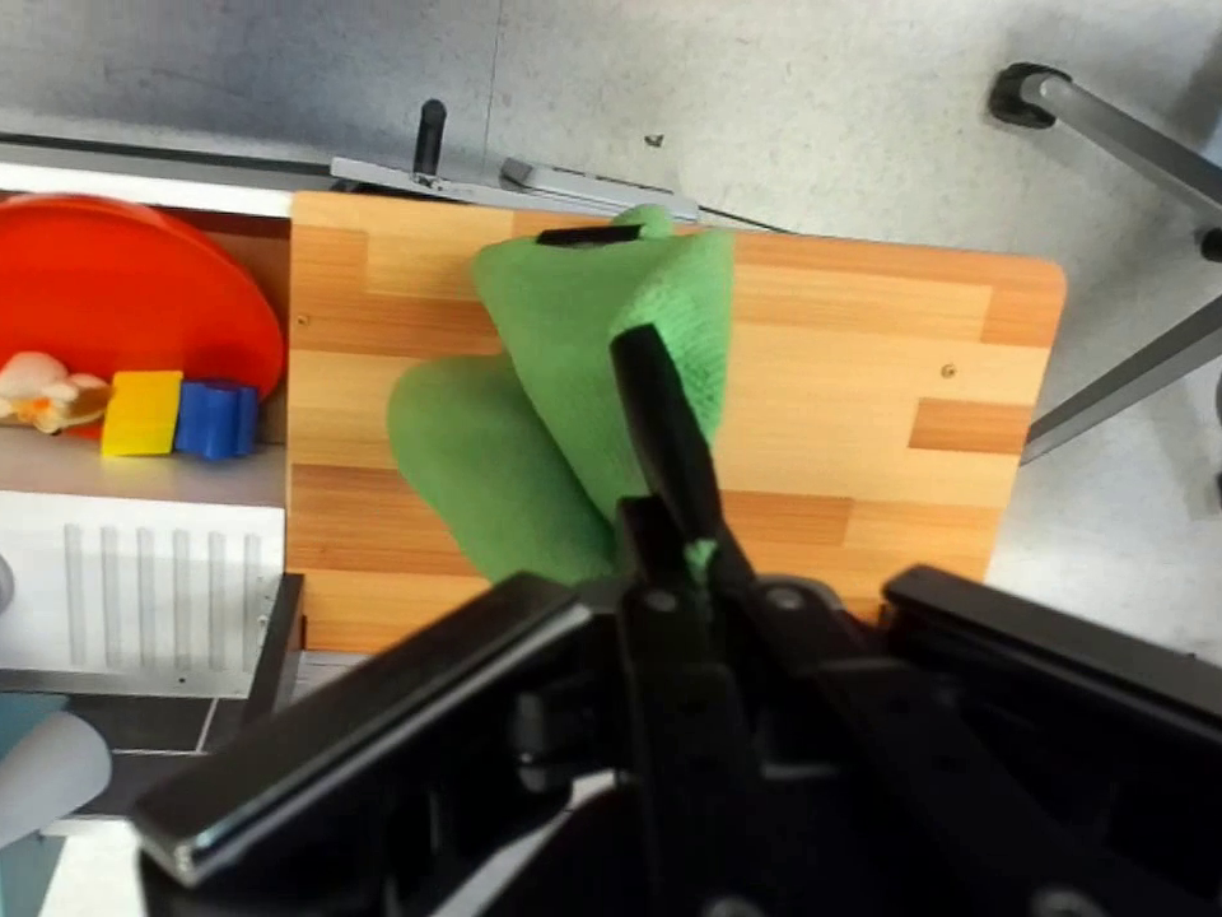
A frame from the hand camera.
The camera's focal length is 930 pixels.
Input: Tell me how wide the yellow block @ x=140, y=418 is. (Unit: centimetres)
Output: 3.9 centimetres
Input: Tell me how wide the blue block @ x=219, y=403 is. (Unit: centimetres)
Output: 4.3 centimetres
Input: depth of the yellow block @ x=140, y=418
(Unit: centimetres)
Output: 53.8 centimetres
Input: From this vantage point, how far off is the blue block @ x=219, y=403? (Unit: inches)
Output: 20.8 inches
